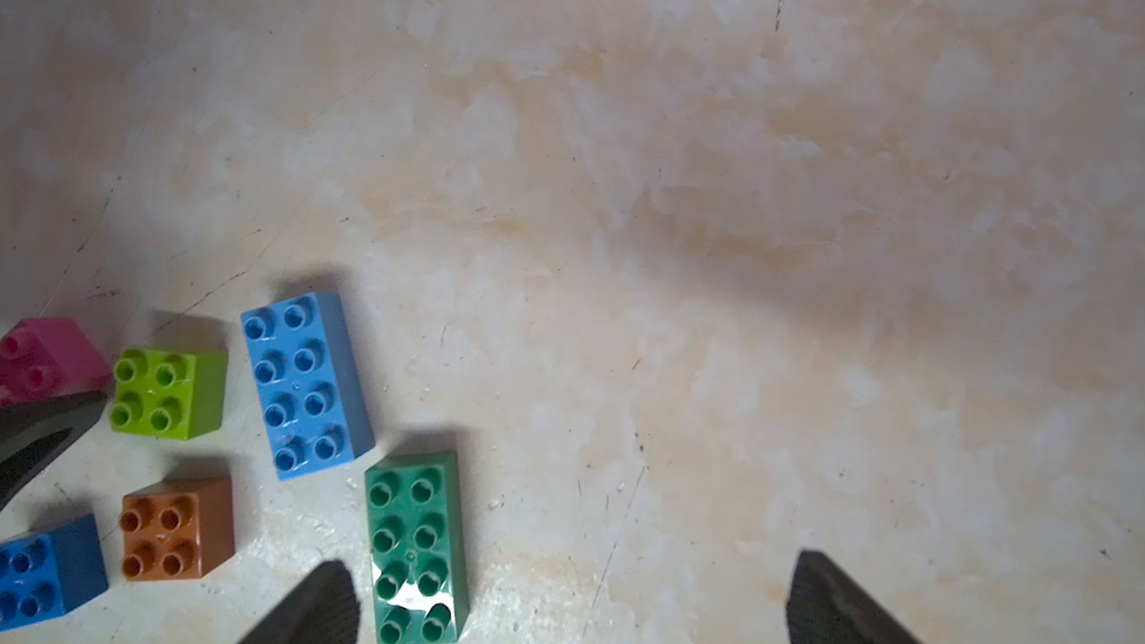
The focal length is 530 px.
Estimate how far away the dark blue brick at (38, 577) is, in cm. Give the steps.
Actual span ≈ 3.3 cm
Opposite edges: (25, 537), (53, 619)
Apparent span = √((53 - 25)² + (619 - 537)²) = 87 px
Depth = focal length · actual span / apparent span = 530 · 3.3 / 87 = 20.1 cm
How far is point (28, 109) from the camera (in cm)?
23.7
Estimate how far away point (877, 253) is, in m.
0.22
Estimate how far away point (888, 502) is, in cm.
22.1
